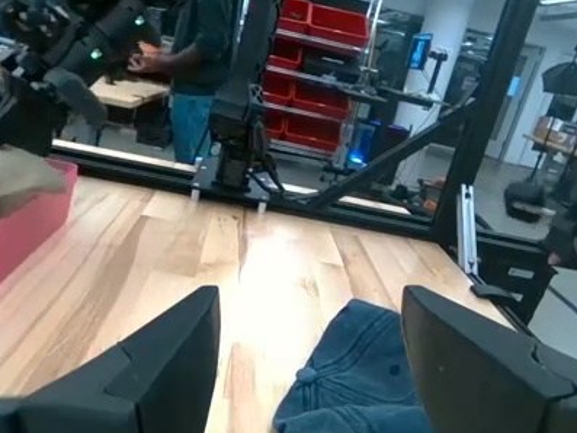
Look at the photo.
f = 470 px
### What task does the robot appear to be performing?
The robot appears to be handling a piece of dark blue fabric, possibly in order to pick it up or fold it.

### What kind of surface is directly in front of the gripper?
The surface is a light-coloured tabletop with a visible wood grain.

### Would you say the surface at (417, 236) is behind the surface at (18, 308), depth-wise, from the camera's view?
Yes.

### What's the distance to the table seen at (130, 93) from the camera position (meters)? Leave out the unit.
2.257

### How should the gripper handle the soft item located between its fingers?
It should pinch a fold of the fabric gently and lift it slowly so that the material does not slip or snag.

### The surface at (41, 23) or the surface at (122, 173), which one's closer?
surface at (41, 23)

